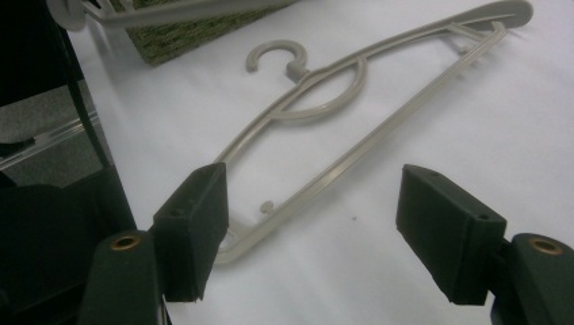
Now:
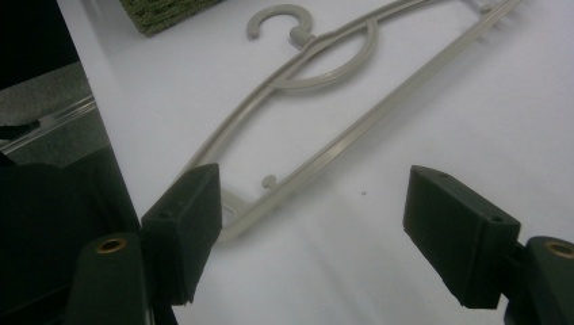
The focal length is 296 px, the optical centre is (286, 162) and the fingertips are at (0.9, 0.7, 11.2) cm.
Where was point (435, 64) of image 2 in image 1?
[418, 99]
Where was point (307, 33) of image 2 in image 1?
[303, 67]
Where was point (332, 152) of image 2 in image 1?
[328, 177]
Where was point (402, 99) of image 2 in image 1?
[389, 131]
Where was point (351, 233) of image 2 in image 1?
[342, 256]
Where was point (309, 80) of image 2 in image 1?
[305, 111]
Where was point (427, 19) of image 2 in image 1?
[412, 57]
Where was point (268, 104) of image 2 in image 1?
[265, 134]
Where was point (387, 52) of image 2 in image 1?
[376, 86]
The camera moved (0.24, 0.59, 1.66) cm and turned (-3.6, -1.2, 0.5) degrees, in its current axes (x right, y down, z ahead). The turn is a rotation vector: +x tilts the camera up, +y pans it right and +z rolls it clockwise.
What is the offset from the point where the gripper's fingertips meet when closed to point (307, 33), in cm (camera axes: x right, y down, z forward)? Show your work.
Same point in image 1: (303, 67)
Lens distortion: small
With the camera's turn undone = (303, 67) rotated by (3.6, 1.2, -0.5) degrees = (309, 46)
Shift in y = 46 - 33 = 13 px
Pixels from centre = 46 - 162 = -116 px
Depth = (focal length × move down - pixels from centre × move ahead) / shift = (296 × 0.59 - (-116) × 1.66) / 13 = (174.64 - (-192.56)) / 13 = 367.2 / 13 = 28.2 cm
Right of the camera = (x - centre x) × depth / focal length = (307 - 286) × 28.2 / 296 = 2.0 cm
Down from the camera = (y - centre y) × depth / focal length = (33 - 162) × 28.2 / 296 = -12.3 cm
Offset = (right, down, depth) - fingertips = (2.0, -12.3, 28.2) - (0.9, 0.7, 11.2) = (1.1, -13.0, 17.0) cm
Between the fingers? no
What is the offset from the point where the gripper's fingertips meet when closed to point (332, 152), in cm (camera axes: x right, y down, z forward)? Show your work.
Same point in image 1: (328, 177)
Lens distortion: small
With the camera's turn undone = (328, 177) rotated by (3.6, 1.2, -0.5) degrees = (334, 158)
Shift in y = 158 - 152 = 6 px, too small to triangulate
Depth by eye ≈ 19.1 cm
Right of the camera = (x - centre x) × depth / focal length = (332 - 286) × 19.1 / 296 = 3.0 cm
Down from the camera = (y - centre y) × depth / focal length = (152 - 162) × 19.1 / 296 = -0.6 cm
Offset = (right, down, depth) - fingertips = (3.0, -0.6, 19.1) - (0.9, 0.7, 11.2) = (2.1, -1.3, 7.9) cm
Between the fingers? no
